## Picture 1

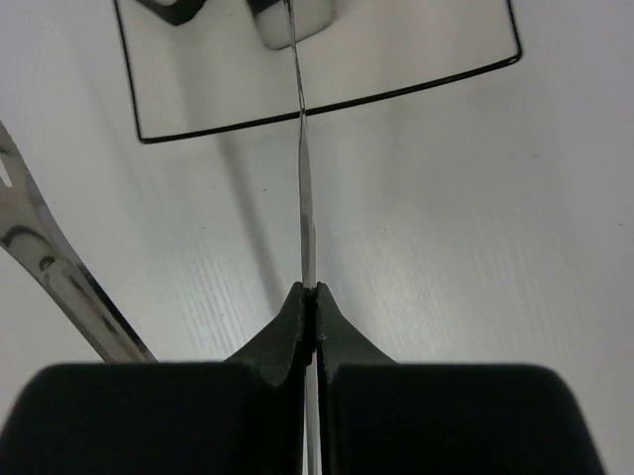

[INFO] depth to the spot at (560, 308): 23 centimetres
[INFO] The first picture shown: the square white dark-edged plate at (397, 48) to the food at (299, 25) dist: 6 centimetres
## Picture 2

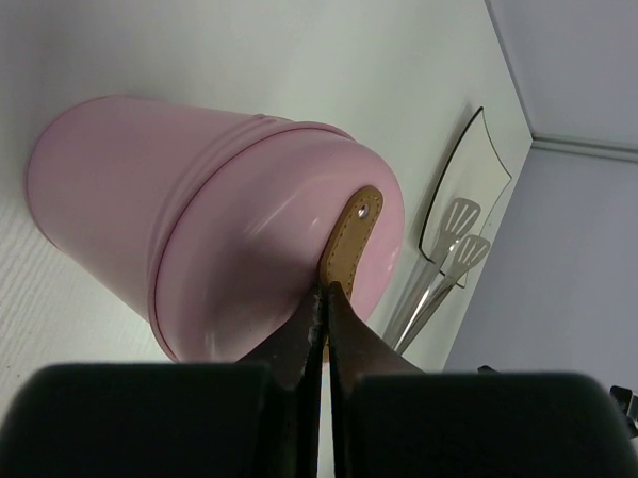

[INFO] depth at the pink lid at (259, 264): 13 centimetres
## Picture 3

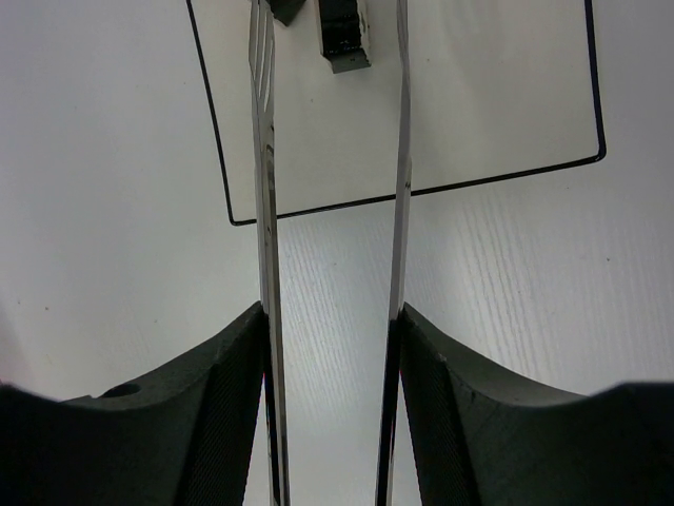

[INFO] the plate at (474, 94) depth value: 23 centimetres
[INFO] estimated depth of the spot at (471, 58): 23 centimetres
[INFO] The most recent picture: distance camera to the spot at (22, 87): 31 centimetres
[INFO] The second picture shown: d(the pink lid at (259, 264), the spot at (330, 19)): 29 centimetres
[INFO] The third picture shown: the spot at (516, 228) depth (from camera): 24 centimetres
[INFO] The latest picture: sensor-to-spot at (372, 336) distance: 28 centimetres
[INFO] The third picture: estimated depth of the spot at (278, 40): 25 centimetres
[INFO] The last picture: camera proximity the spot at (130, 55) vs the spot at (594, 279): the spot at (594, 279)
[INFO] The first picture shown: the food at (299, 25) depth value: 22 centimetres
